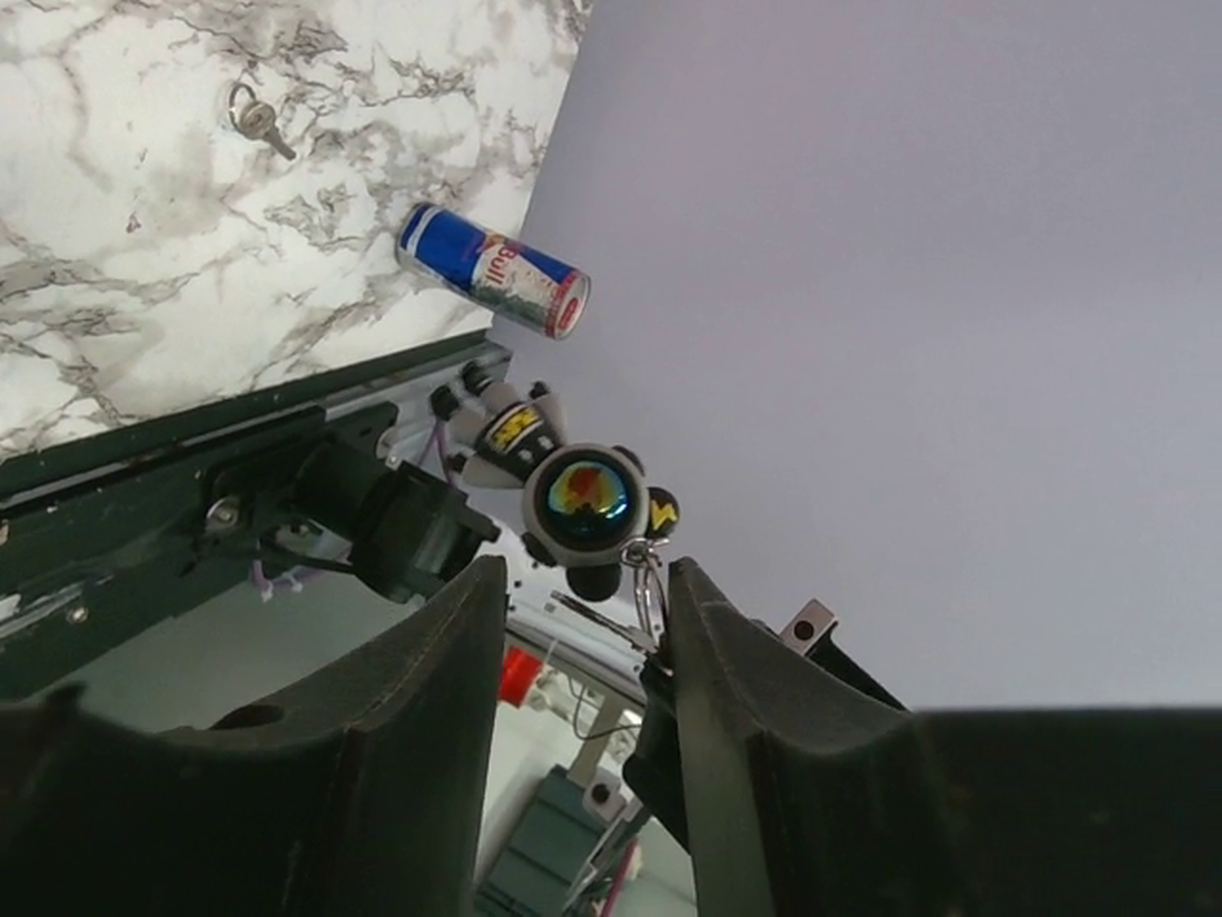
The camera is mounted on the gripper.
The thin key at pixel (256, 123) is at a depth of 370 millimeters.
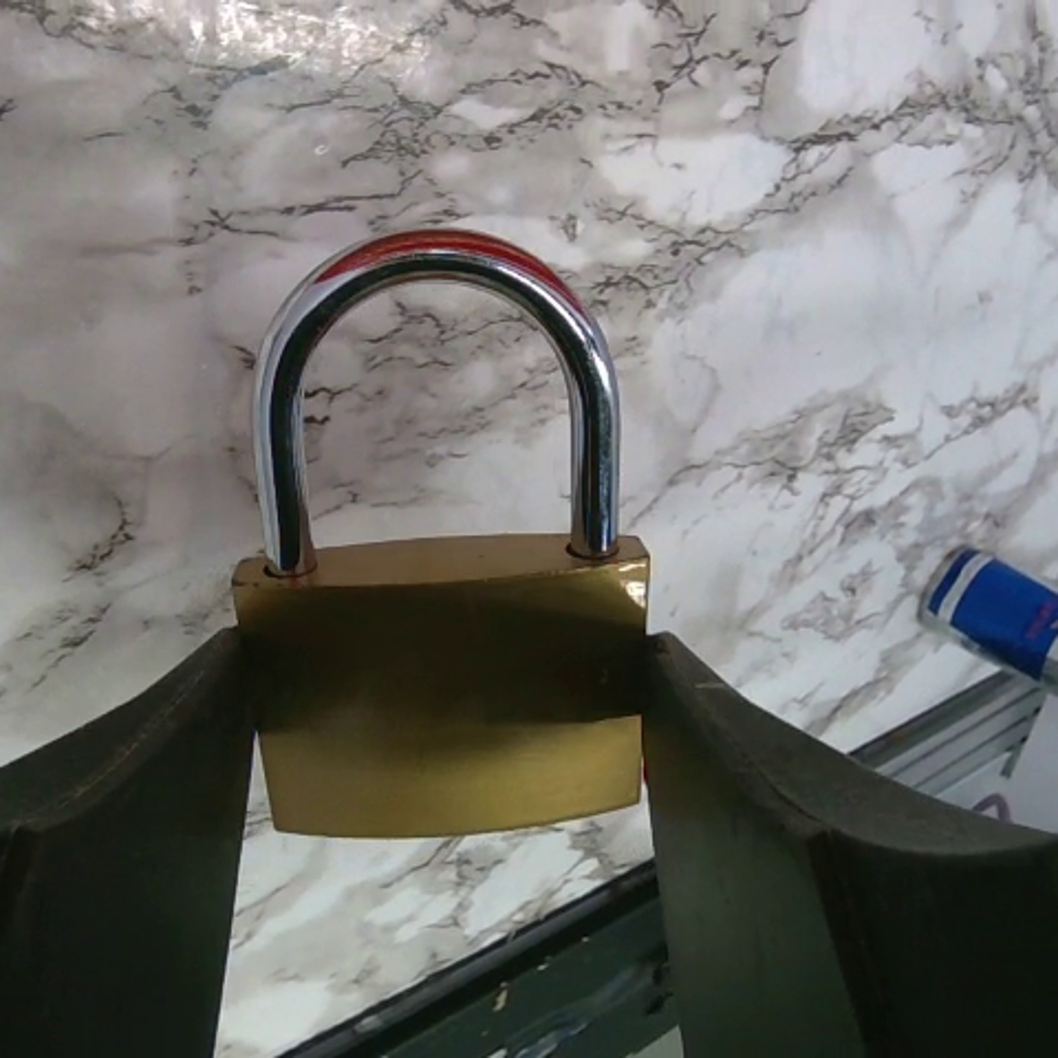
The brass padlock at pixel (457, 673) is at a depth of 138 millimeters.
